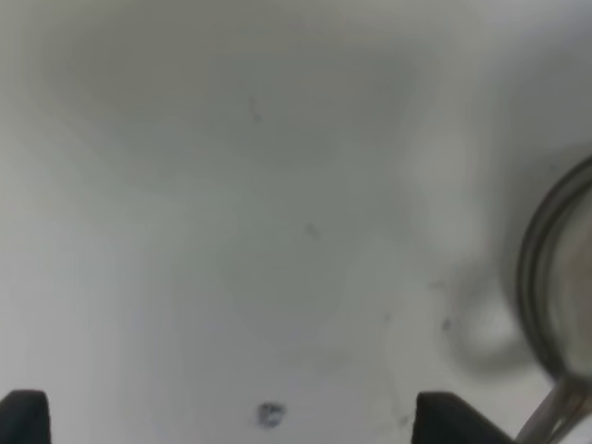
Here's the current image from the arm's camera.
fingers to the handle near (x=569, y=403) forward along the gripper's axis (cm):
9
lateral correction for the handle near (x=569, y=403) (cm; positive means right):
10
